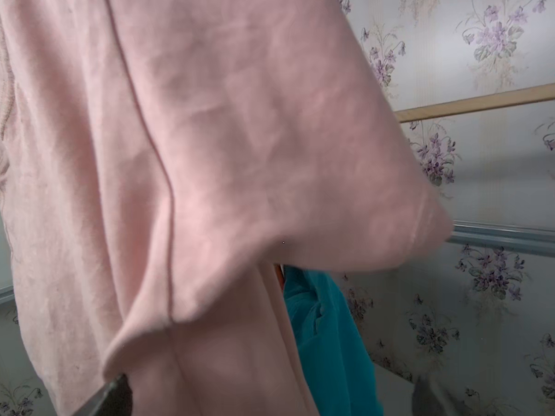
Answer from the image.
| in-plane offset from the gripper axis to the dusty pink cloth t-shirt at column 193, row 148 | Left by 19 mm / up by 68 mm. |
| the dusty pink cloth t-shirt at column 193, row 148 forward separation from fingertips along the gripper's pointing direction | 11 mm. |
